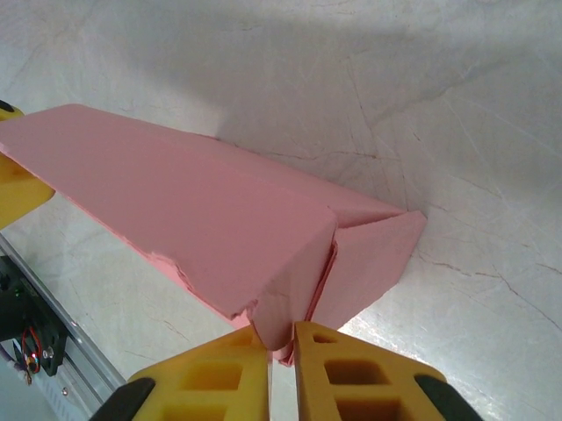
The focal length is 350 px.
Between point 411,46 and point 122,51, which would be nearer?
point 411,46

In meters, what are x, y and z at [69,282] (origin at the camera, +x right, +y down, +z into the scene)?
(-0.239, 0.082, 0.394)

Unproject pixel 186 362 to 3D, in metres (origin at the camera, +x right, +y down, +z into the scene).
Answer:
(-0.018, 0.031, 0.070)

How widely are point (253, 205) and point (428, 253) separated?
0.115 m

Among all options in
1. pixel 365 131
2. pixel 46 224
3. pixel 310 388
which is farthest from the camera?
pixel 46 224

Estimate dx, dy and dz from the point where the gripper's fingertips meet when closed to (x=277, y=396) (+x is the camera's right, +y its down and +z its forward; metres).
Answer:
(-0.001, 0.090, 0.138)

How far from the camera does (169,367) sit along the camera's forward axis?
6.7 cm

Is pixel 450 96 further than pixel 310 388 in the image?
Yes

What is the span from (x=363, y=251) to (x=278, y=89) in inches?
5.61

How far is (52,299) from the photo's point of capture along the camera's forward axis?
42.3 cm

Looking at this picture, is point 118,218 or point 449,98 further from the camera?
point 449,98

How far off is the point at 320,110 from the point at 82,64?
289 millimetres

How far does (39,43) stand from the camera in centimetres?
41.0

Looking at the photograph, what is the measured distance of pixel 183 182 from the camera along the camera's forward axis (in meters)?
0.107

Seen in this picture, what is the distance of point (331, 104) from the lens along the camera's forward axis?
0.198m

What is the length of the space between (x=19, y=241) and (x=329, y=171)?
0.477m

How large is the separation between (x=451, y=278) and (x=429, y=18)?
127 mm

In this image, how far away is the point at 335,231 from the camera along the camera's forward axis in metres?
0.093

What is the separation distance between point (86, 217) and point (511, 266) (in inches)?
14.73

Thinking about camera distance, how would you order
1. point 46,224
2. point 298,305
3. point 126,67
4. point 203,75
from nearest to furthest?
1. point 298,305
2. point 203,75
3. point 126,67
4. point 46,224

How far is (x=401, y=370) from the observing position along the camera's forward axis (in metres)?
0.064

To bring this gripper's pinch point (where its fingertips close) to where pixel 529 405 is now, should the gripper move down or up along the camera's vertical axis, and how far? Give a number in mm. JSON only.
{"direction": "down", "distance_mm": 51}

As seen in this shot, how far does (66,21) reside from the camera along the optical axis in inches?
14.61

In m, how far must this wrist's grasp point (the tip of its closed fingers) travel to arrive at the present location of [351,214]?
0.042

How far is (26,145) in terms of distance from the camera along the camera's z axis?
0.131 metres

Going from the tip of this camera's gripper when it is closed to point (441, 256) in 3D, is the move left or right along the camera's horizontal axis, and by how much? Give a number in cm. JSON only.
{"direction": "right", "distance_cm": 7.9}

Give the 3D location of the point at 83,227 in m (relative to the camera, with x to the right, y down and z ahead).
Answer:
(-0.208, 0.017, 0.369)
